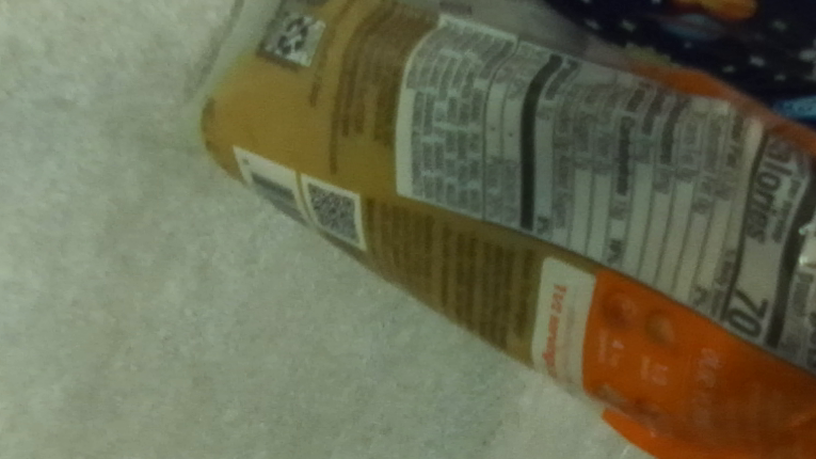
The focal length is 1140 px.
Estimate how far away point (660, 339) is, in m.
0.174
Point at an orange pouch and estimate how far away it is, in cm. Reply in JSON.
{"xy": [673, 249], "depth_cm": 16.9}
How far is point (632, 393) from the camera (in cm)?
18.0
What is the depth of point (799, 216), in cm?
15.8
